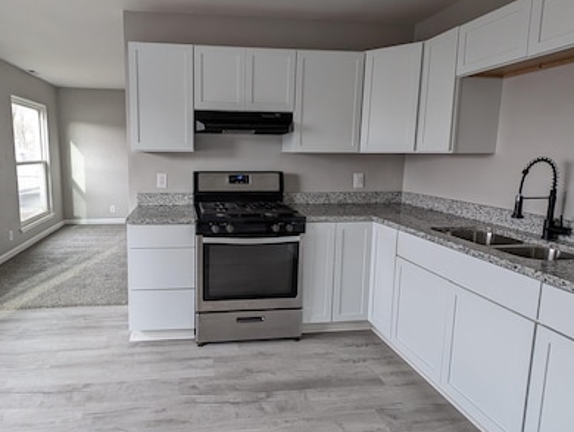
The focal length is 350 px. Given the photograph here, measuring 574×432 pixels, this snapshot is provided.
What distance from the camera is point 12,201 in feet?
13.7

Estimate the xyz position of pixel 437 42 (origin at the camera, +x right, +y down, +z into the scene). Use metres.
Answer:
(1.00, -1.22, 2.58)

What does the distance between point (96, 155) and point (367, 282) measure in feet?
17.7

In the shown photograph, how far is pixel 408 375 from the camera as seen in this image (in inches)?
99.0

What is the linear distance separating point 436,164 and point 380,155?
48 centimetres

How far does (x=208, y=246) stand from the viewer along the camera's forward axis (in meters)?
2.46

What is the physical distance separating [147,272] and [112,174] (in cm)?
444

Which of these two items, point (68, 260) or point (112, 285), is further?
point (68, 260)

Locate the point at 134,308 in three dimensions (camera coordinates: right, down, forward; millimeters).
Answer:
(-1152, 683, 2472)

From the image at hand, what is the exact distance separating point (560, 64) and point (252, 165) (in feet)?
6.73

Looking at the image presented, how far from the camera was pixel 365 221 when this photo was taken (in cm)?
283

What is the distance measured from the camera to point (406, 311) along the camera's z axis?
8.30ft

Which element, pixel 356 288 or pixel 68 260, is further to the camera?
pixel 68 260

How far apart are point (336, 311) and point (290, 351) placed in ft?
1.63

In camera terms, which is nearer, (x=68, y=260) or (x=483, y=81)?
(x=483, y=81)

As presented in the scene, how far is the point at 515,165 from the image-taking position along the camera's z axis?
252cm

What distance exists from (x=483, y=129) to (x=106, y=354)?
3.03 meters

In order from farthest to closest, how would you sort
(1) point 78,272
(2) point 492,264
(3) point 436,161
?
(1) point 78,272
(3) point 436,161
(2) point 492,264

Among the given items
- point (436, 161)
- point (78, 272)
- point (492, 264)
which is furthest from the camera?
point (78, 272)

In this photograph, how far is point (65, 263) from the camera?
4.03 m

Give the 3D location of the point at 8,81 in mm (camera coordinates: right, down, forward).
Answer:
(-3710, -1782, 3932)

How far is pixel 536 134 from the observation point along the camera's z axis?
2383 mm

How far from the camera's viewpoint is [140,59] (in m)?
2.40
